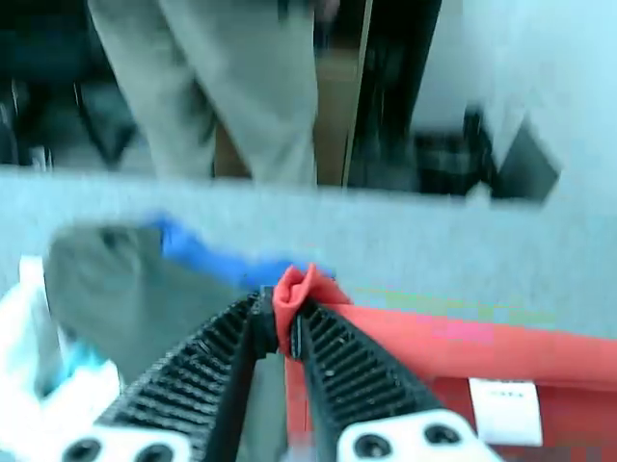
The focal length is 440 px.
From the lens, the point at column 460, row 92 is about 56.0 inches away.
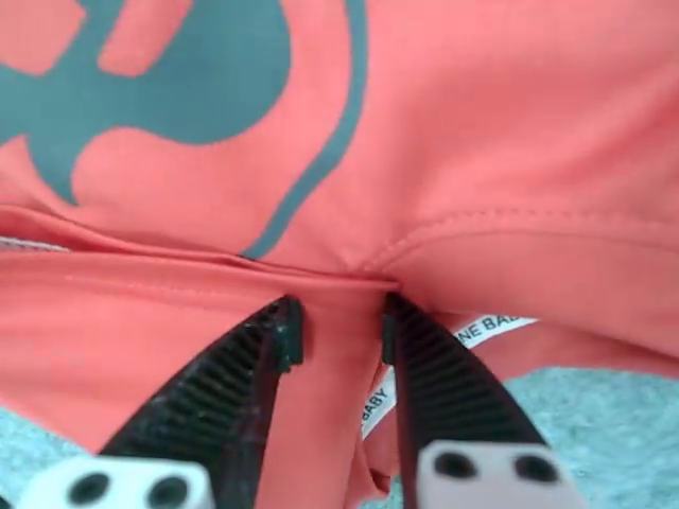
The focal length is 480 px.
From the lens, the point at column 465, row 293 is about 5.0 inches away.
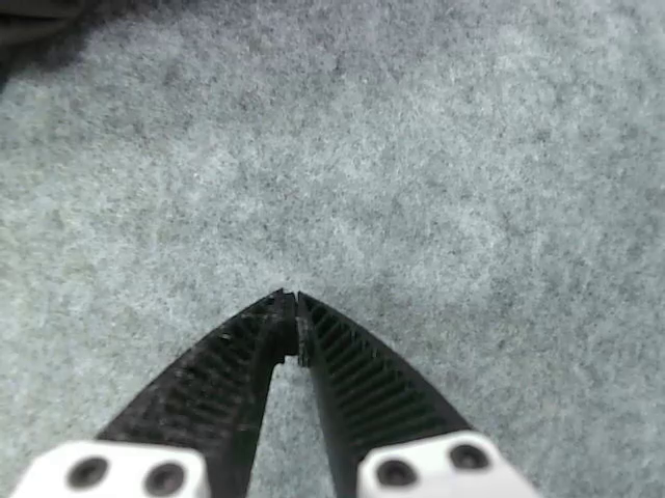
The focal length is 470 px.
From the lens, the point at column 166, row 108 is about 5.5 inches away.
